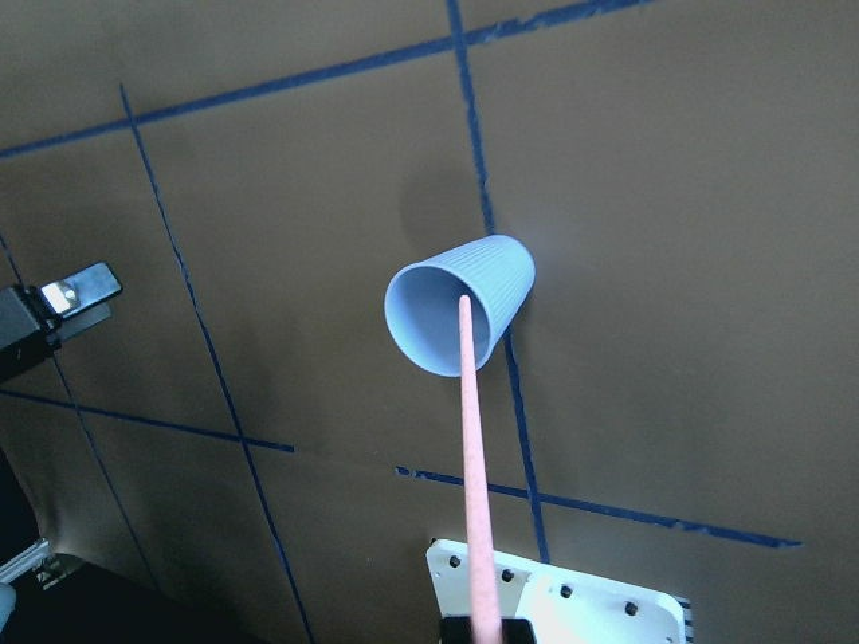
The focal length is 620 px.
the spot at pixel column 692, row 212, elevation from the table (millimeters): 0
